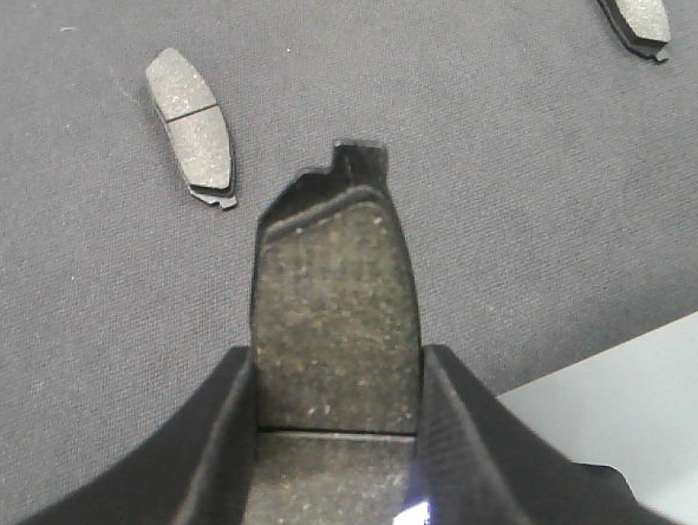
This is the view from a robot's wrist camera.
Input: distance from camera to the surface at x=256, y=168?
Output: About 354 mm.
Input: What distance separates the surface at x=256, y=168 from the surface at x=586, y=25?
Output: About 248 mm.
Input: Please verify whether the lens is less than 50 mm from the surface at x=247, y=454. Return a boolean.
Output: False
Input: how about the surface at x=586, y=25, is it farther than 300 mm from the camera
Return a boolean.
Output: True
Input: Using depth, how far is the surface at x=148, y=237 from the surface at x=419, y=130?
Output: About 179 mm.
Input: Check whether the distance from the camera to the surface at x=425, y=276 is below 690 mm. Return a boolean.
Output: True
